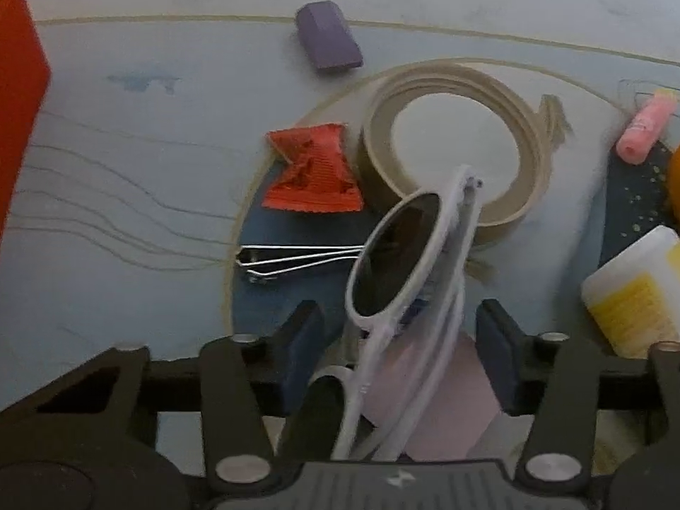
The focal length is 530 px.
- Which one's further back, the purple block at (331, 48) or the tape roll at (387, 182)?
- The purple block.
